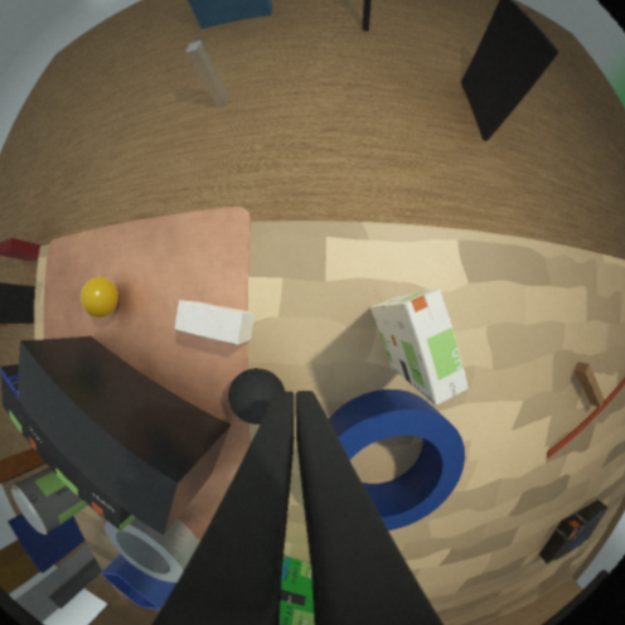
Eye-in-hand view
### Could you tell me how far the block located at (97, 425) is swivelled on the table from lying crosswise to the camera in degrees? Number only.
22

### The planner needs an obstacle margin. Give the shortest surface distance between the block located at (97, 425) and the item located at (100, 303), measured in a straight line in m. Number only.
0.03

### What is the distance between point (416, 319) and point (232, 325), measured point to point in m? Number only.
0.12

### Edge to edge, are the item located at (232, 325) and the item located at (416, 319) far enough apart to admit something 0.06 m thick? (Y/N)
Y

